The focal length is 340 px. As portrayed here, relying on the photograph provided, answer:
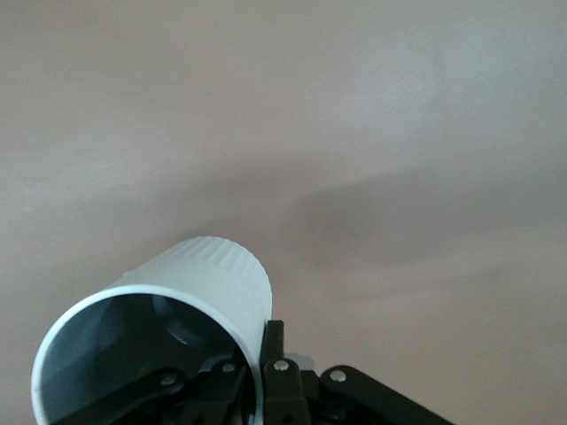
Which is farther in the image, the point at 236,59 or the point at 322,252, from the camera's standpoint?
the point at 322,252

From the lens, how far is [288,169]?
30.2 cm

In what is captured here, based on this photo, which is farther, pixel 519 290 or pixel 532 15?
pixel 519 290

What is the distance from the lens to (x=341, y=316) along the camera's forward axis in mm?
330

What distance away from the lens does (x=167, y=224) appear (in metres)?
0.324

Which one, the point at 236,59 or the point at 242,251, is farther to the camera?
the point at 236,59

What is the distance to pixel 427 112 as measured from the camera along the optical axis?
282 millimetres

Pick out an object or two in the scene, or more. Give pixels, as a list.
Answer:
- cup (190, 309)

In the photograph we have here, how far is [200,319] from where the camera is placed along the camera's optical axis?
204 mm

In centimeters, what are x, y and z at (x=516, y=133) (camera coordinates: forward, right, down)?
(28.0, 19.1, -6.7)

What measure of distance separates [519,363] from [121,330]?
0.354m

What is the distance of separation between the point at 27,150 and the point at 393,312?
0.376m

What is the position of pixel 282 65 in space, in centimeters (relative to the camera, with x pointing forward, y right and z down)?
(28.3, -0.3, -12.3)

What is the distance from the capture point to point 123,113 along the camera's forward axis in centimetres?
30.3

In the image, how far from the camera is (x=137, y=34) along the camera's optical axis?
28.7cm

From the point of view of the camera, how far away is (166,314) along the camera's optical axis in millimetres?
202

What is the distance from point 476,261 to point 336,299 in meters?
0.131

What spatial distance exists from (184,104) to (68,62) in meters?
0.108
